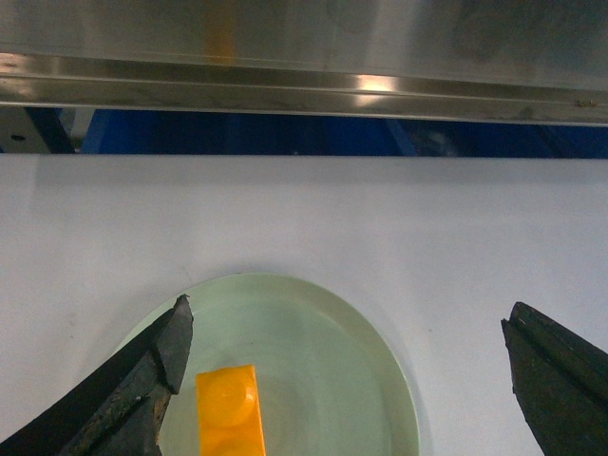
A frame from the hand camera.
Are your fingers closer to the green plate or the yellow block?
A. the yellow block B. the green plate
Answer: A
